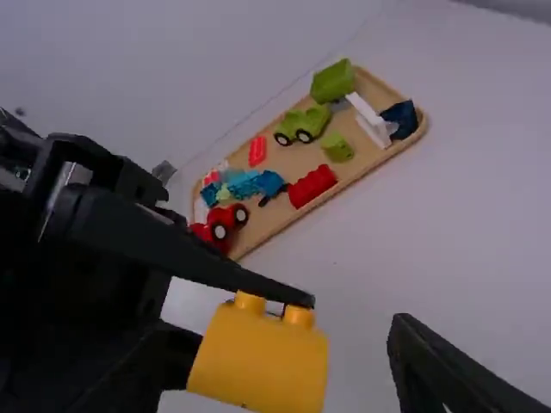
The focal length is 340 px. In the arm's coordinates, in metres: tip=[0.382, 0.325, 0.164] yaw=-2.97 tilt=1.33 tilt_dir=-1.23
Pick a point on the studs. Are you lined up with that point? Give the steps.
Studs: at (299, 316)
Going straight down, the gripper lands at: (279, 334)
Error right in the picture ≈ 0.005 m
Error up in the picture ≈ 0.006 m
Picture right, in the arm's axes = (cos(yaw), sin(yaw)) = (cos(-2.97), sin(-2.97)) = (-0.985, -0.171)
Picture up, in the arm's axes = (-sin(yaw), cos(yaw)) = (0.171, -0.985)
Move = error right × picture right + error up × picture up = 0.005 × (-0.985, -0.171) + 0.006 × (0.171, -0.985) = (-0.004, -0.007) m
New position = tip + move = (0.382, 0.325) + (-0.004, -0.007) = (0.378, 0.318) m
Distance to move = √((-0.004)² + (-0.007)²) = 0.008 m
Lined up (within 0.02 m)? 0.008 < 0.02, so yes
